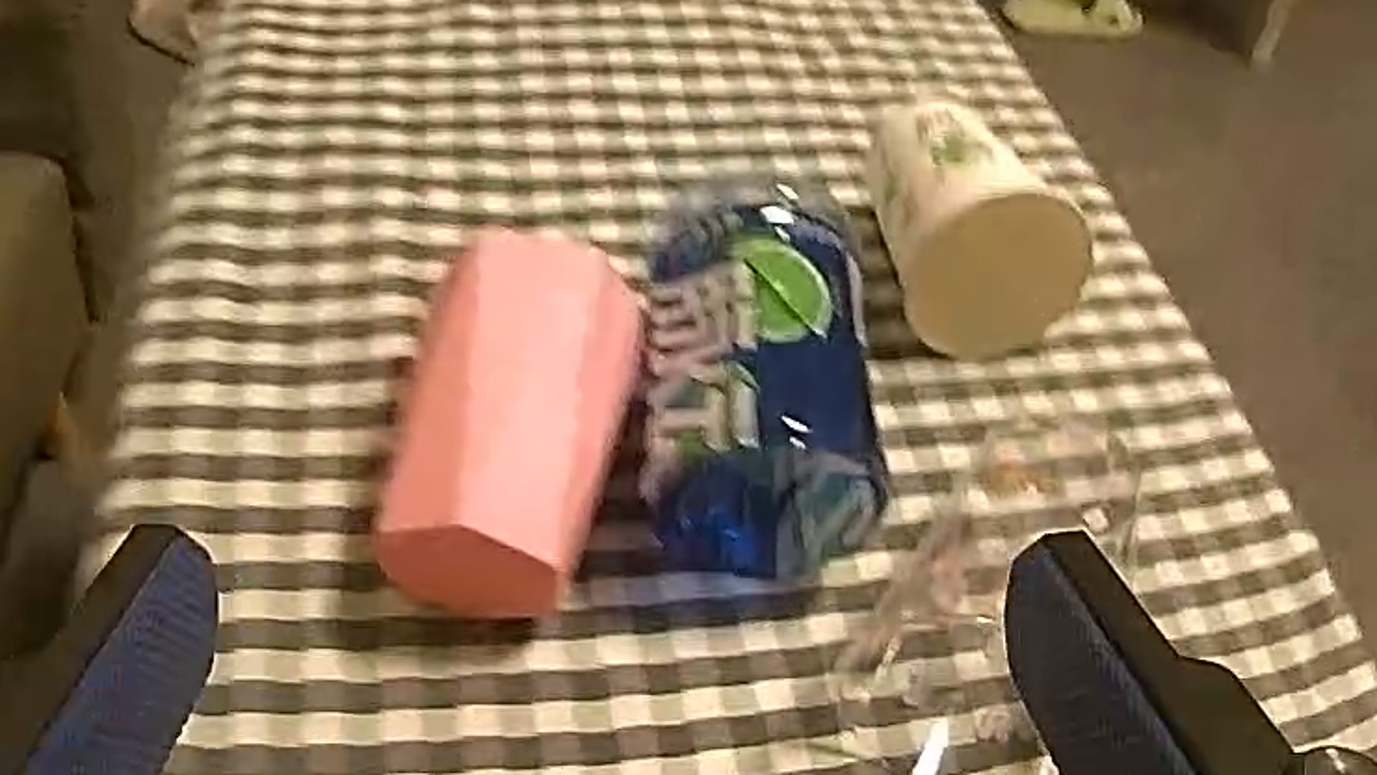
Query: If the blue printed cup at (759, 387) had been mistakenly moved to exactly where the white cup at (978, 233) is, which way would it need to go back in the image, left or right?
Options: left | right
Result: left
Query: Scanning the photo from the right edge inward, does the white cup at (978, 233) show up later than the blue printed cup at (759, 387)?
Options: no | yes
Result: no
Query: Suppose the wrist-camera picture is spun 180 degrees. Of the white cup at (978, 233) or the blue printed cup at (759, 387), which ends up closer to the image's bottom?
Options: the white cup | the blue printed cup
Result: the white cup
